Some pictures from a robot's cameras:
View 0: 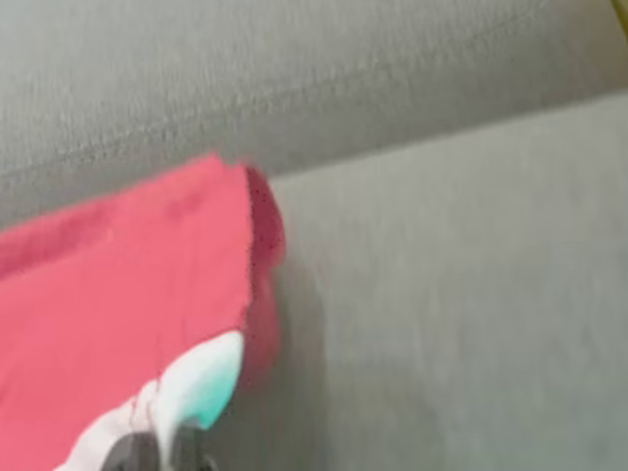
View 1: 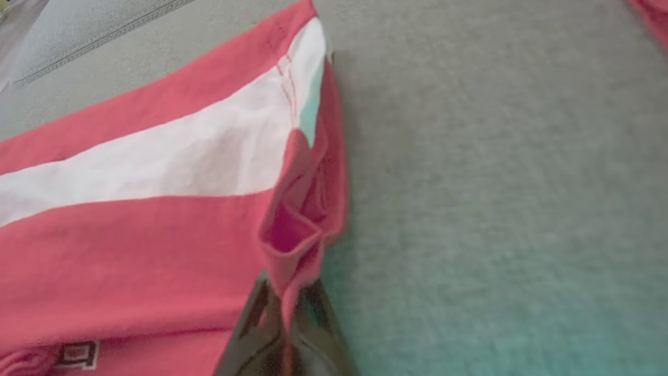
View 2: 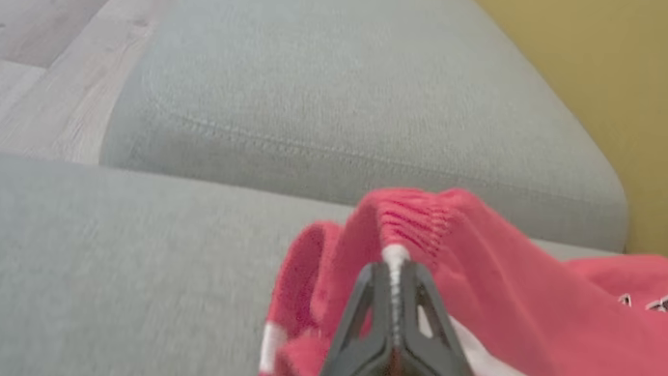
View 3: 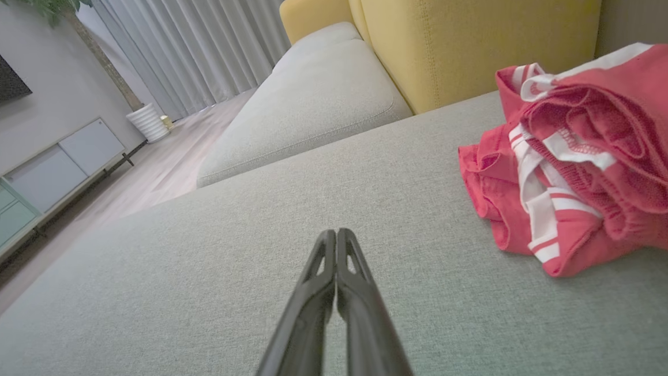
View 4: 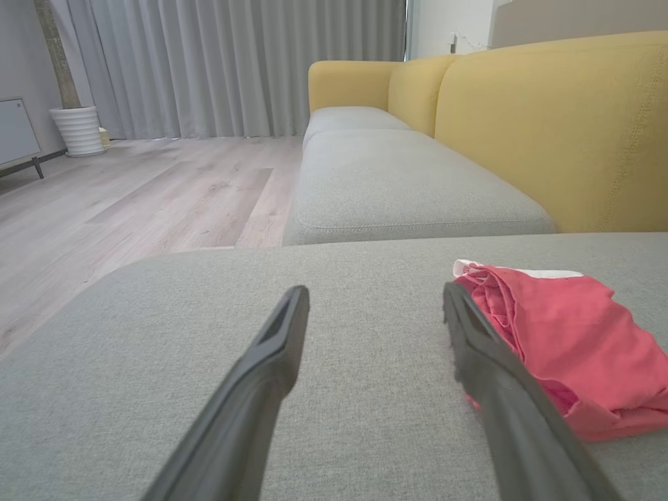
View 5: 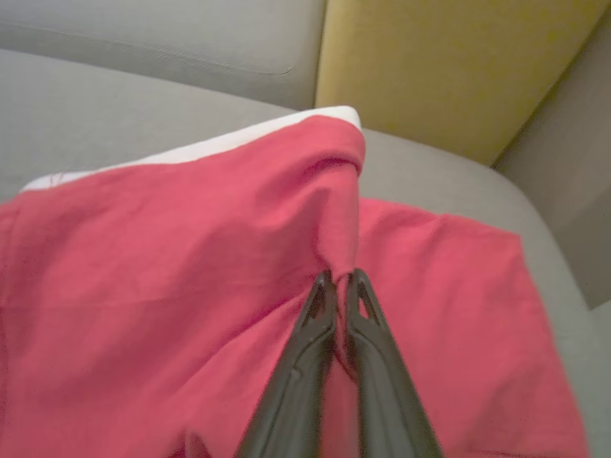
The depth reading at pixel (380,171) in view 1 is 117 mm.
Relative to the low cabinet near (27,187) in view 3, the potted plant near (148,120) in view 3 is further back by 1408 mm.
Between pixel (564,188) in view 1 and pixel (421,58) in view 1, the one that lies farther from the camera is pixel (421,58) in view 1.
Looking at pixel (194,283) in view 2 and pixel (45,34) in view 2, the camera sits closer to pixel (194,283) in view 2.
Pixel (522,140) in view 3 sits 240 mm from the camera.
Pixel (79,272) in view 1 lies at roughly 104 mm from the camera.
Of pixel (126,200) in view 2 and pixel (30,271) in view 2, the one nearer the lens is pixel (30,271) in view 2.
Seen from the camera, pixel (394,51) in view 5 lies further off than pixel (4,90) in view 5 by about 86 mm.
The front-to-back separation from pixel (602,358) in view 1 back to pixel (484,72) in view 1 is 56 mm.
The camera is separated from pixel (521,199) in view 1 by 100 mm.
